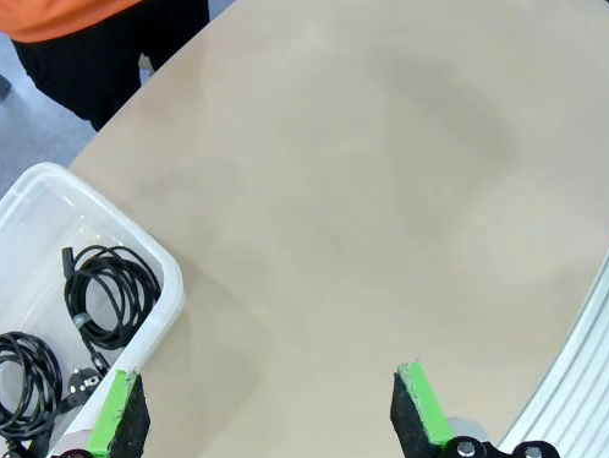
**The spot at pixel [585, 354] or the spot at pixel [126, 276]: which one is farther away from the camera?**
The spot at pixel [585, 354]

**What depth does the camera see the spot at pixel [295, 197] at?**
488mm

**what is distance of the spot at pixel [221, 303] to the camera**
457mm

